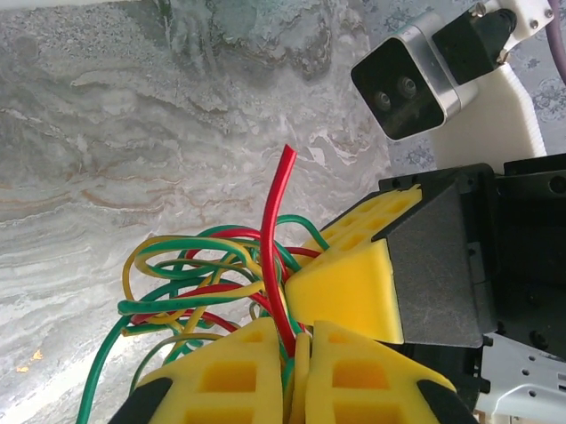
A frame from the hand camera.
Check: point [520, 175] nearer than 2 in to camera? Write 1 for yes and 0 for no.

0

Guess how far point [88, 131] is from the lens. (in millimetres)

201 mm

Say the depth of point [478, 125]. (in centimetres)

14.3 cm

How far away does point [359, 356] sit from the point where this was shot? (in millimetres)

72 mm

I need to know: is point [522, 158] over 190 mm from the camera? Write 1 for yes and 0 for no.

0

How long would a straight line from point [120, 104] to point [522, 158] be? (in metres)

0.217 m

